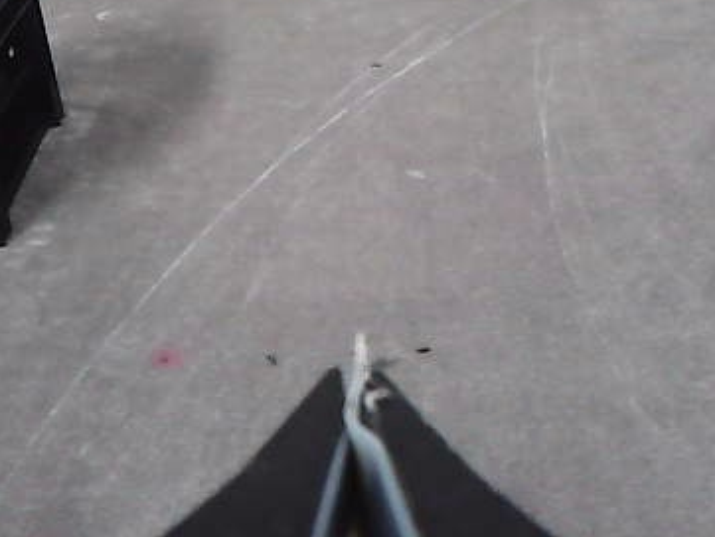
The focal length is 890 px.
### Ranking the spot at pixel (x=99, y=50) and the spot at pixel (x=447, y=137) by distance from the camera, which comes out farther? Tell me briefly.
The spot at pixel (x=99, y=50) is further away.

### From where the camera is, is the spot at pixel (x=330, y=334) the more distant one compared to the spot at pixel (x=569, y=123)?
nope

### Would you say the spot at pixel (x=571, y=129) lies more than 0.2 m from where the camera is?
yep

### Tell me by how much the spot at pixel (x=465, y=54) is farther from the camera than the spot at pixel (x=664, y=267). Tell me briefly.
by 0.168 m

